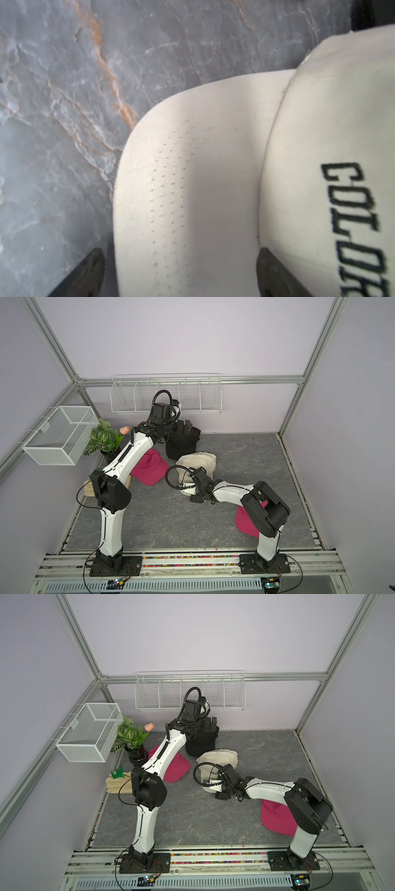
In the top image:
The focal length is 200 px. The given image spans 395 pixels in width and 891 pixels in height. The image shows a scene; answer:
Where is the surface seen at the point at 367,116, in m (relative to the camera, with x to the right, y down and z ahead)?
(0.073, -0.013, 0.095)

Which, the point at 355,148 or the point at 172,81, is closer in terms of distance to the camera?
the point at 355,148

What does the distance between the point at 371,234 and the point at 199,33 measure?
0.427 feet

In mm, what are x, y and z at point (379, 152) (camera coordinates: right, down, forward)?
(75, 1, 91)

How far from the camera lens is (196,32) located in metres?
0.129

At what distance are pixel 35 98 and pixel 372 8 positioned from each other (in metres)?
0.262

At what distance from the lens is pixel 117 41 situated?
10.6 cm

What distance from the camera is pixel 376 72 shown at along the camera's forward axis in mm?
95

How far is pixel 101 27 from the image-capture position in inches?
4.01

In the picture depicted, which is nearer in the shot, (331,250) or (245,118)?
(331,250)

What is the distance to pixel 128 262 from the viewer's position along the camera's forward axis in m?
0.098

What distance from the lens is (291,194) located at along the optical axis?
0.112m

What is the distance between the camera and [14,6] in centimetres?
8.4

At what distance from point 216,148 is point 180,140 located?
2.3 cm

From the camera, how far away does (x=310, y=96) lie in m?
0.112

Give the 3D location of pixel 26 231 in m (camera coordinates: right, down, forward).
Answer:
(-0.079, 0.035, 0.085)

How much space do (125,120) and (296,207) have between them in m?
0.099

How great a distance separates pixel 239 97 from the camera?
0.134 meters

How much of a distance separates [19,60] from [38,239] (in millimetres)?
77

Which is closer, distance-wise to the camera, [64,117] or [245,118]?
[64,117]

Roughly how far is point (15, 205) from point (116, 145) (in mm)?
51
